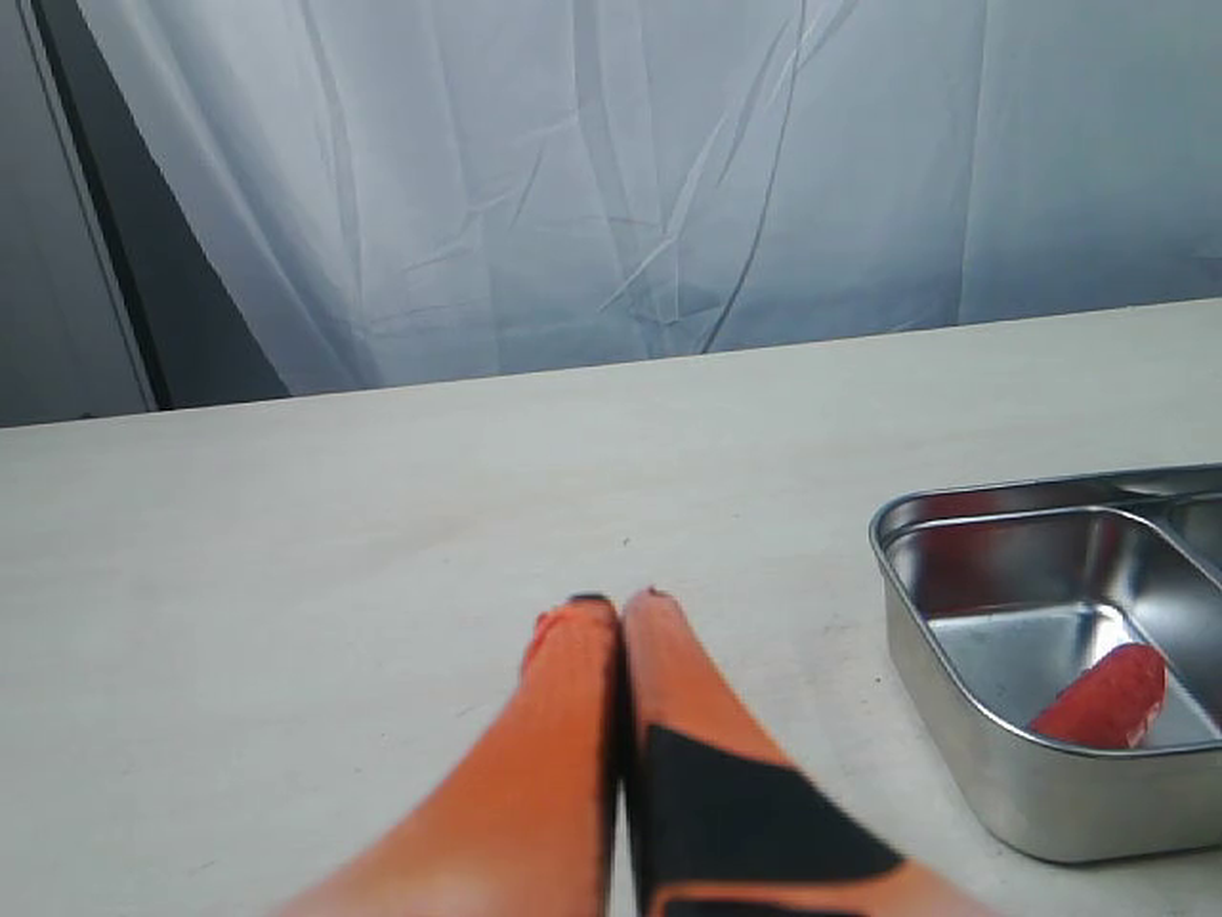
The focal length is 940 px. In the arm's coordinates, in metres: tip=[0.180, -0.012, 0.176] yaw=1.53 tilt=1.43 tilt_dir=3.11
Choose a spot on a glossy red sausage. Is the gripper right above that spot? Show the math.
Glossy red sausage: at (1110, 707)
Spot straight below the gripper: below the image
Error right in the image ≈ 0.176 m
Error up in the image ≈ 0.163 m
Image right, in the arm's axes = (cos(yaw), sin(yaw)) = (cos(1.53), sin(1.53)) = (0.041, 0.999)
Image up, in the arm's axes = (-sin(yaw), cos(yaw)) = (-0.999, 0.041)
Move = error right · image right + error up · image up = 0.176 · (0.041, 0.999) + 0.163 · (-0.999, 0.041) = (-0.156, 0.183) m
Target = tip + move = (0.180, -0.012) + (-0.156, 0.183) = (0.024, 0.171) m
Distance to move = √((-0.156)² + 0.183²) = 0.240 m
Lined up (within 0.02 m)? 0.240 ≥ 0.02, so no
